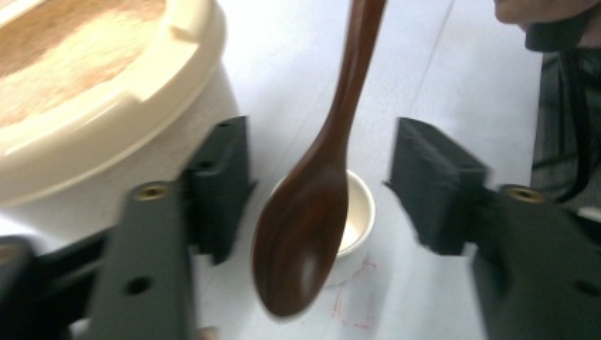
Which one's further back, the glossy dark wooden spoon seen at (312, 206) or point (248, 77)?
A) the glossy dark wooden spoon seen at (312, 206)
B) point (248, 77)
B
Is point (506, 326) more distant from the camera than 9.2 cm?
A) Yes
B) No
B
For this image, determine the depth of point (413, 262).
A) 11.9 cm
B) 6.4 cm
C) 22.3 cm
C
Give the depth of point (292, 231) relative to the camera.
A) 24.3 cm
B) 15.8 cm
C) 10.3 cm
C
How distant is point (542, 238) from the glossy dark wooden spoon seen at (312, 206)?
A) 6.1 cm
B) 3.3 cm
A
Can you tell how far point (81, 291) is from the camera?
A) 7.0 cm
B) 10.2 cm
A
